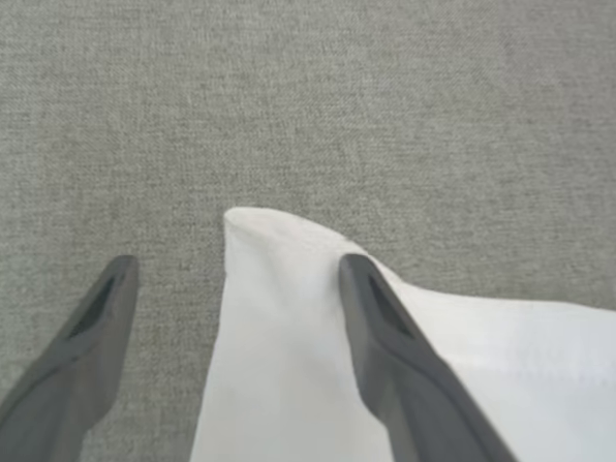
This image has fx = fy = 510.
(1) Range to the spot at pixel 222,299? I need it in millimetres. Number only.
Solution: 114
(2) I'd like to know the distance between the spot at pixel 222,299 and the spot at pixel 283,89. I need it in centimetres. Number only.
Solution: 5.8
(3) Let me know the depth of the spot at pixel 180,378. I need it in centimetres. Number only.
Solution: 10.8
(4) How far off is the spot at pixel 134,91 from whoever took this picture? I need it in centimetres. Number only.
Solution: 12.5
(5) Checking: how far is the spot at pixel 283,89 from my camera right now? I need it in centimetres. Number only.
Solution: 13.3
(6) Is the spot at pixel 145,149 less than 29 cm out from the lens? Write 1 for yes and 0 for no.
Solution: 1
